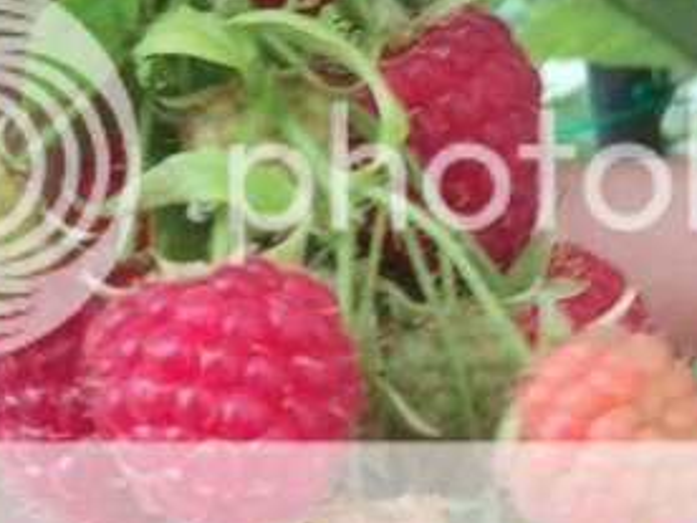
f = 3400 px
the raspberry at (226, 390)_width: 0.8 in.
